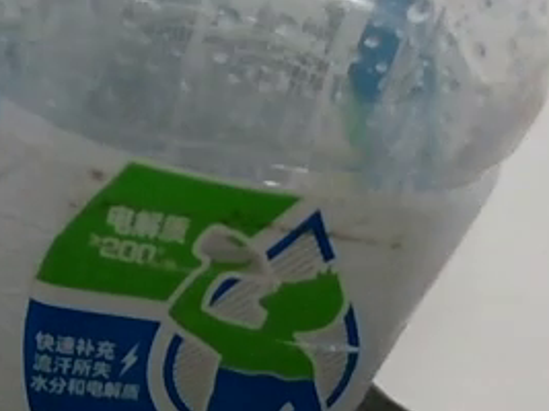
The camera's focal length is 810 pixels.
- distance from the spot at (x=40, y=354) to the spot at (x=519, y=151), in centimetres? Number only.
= 14.4
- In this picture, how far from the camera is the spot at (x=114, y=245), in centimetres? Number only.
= 7.5
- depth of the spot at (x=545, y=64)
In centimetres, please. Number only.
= 18.1
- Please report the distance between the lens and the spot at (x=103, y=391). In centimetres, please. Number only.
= 8.3
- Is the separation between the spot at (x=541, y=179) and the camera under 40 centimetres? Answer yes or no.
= Yes.
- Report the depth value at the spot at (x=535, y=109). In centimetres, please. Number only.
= 18.6
